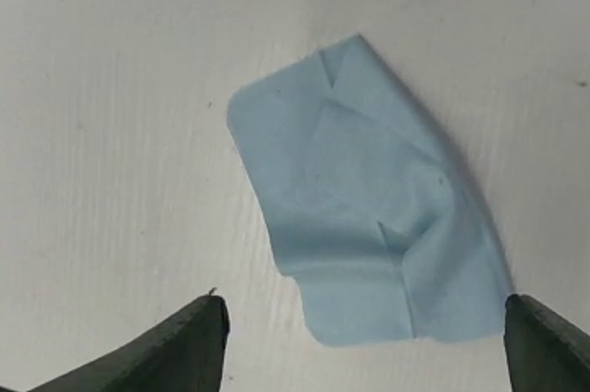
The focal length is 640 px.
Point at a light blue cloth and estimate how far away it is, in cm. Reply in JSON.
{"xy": [378, 224], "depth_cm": 27.5}
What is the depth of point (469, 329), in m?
0.274
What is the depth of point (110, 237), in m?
0.311
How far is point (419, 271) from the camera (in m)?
0.274
